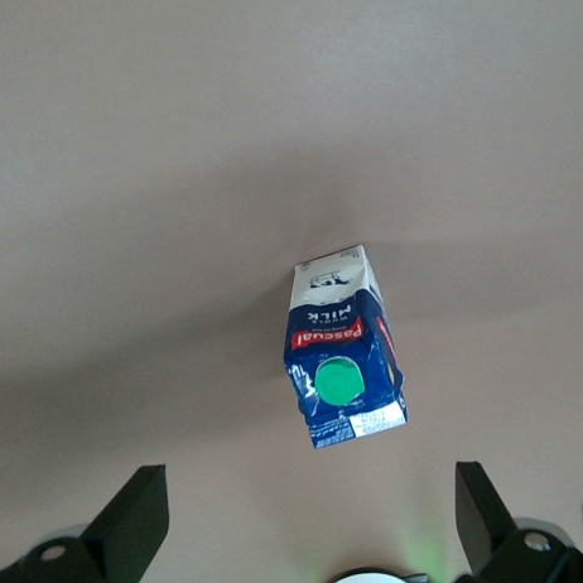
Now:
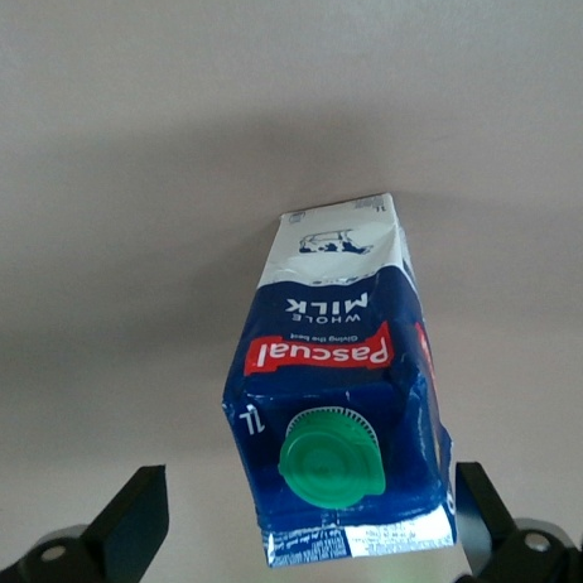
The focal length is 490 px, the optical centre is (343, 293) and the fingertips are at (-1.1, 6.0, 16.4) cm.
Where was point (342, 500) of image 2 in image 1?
[346, 399]
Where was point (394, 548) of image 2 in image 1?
[376, 428]
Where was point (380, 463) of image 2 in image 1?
[361, 379]
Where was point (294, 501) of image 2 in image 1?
[324, 406]
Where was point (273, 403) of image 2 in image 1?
[308, 360]
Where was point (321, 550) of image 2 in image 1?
[340, 435]
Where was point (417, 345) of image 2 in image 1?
[377, 326]
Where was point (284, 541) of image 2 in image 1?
[321, 431]
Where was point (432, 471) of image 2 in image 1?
[388, 383]
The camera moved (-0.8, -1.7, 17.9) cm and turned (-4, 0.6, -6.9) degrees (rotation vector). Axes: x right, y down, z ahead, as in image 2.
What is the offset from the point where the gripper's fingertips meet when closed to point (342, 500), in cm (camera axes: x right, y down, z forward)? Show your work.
Match in image 1: (346, 399)
Lens distortion: small
With the camera's turn undone = (346, 399) rotated by (4, -0.6, 6.9) degrees = (330, 363)
Shift in y = 363 - 500 = -137 px
Pixels from centre = 363 - 293 = 70 px
Depth = (focal length · move down - pixels from centre · move ahead) / shift = (490 · (-1.7) - 70 · 17.9) / (-137) = (-833 - 1253) / (-137) = -2086 / (-137) = 15.2 cm
Right of the camera = (x - centre x) · depth / focal length = (342 - 343) · 15.2 / 490 = 0.0 cm
Down from the camera = (y - centre y) · depth / focal length = (500 - 293) · 15.2 / 490 = 6.4 cm
Offset = (right, down, depth) - fingertips = (0.0, 6.4, 15.2) - (-1.1, 6.0, 16.4) = (1.1, 0.4, -1.2) cm
Between the fingers? yes
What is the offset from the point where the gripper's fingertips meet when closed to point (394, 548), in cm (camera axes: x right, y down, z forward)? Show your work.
Match in image 1: (376, 428)
Lens distortion: small
With the camera's turn undone = (376, 428) rotated by (4, -0.6, 6.9) degrees = (356, 394)
Shift in y = 394 - 548 = -154 px
Pixels from centre = 394 - 293 = 101 px
Depth = (focal length · move down - pixels from centre · move ahead) / shift = (490 · (-1.7) - 101 · 17.9) / (-154) = (-833 - 1807.9) / (-154) = -2640.9 / (-154) = 17.1 cm
Right of the camera = (x - centre x) · depth / focal length = (394 - 343) · 17.1 / 490 = 1.8 cm
Down from the camera = (y - centre y) · depth / focal length = (548 - 293) · 17.1 / 490 = 8.9 cm
Offset = (right, down, depth) - fingertips = (1.8, 8.9, 17.1) - (-1.1, 6.0, 16.4) = (2.9, 2.9, 0.7) cm
Between the fingers? no
